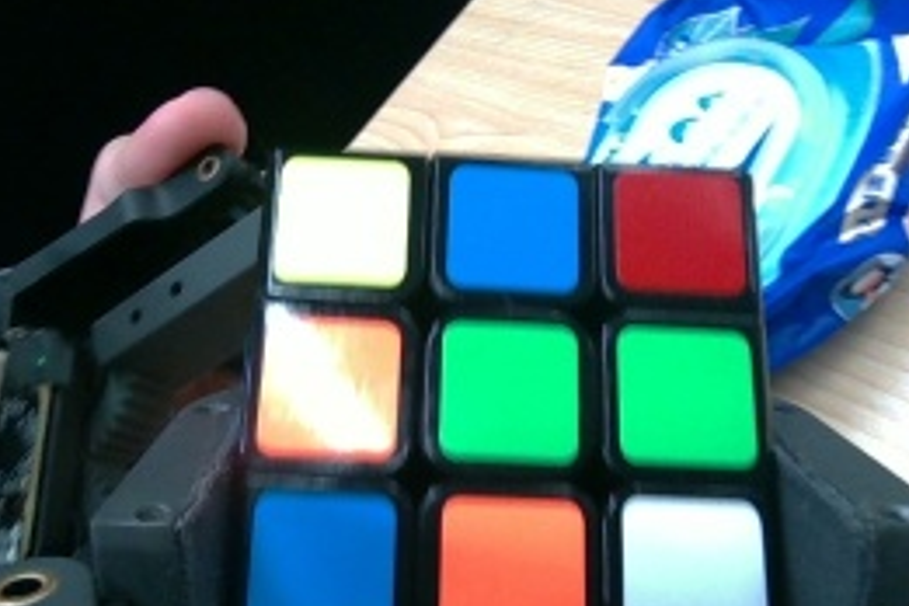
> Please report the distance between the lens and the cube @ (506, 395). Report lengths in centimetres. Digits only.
8.3
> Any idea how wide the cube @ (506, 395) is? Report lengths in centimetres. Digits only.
1.5
